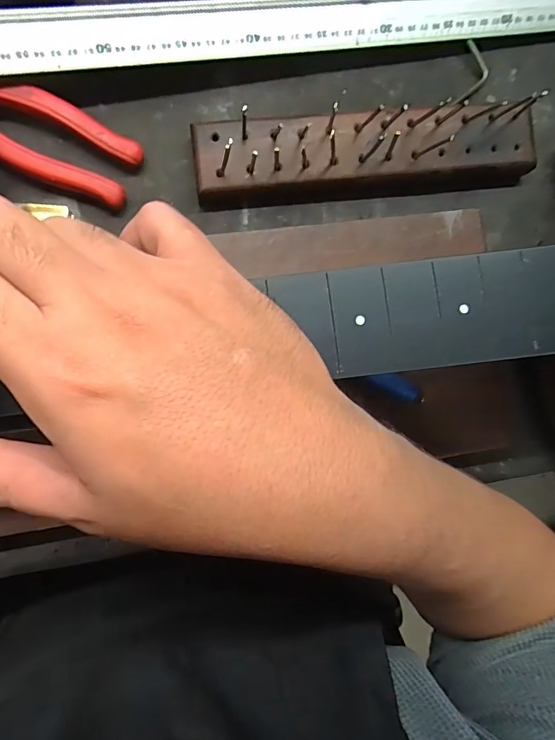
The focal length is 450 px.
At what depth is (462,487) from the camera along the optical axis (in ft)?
0.696

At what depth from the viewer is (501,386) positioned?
12.76 inches

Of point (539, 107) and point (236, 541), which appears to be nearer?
point (236, 541)

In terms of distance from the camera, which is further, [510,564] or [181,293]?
[510,564]

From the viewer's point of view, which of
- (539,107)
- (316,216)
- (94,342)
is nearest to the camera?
(94,342)

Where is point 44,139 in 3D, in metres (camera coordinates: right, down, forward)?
(-0.163, -0.161, 0.312)

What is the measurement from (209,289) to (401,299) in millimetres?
90

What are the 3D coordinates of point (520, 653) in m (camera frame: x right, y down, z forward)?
(0.130, 0.151, 0.239)

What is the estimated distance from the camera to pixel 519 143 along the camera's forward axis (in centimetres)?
32.9

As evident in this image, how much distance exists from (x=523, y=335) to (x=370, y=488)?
0.114 meters

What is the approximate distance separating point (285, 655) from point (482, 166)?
0.347 m

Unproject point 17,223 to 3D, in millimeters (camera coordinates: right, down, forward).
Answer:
(-80, -45, 138)

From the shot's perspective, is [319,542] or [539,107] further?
[539,107]

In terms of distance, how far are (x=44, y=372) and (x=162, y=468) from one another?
1.76 inches

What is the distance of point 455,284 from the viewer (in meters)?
0.205

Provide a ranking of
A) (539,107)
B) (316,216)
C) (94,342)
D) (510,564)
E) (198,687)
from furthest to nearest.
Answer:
(539,107)
(316,216)
(510,564)
(198,687)
(94,342)

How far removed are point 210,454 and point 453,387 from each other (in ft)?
0.801

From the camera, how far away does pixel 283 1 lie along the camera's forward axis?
309 millimetres

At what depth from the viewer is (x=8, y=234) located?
0.135m

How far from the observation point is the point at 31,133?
0.311 metres

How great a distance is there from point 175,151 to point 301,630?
0.326 m

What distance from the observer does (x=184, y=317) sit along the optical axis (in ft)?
0.486

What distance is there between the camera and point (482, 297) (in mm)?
207
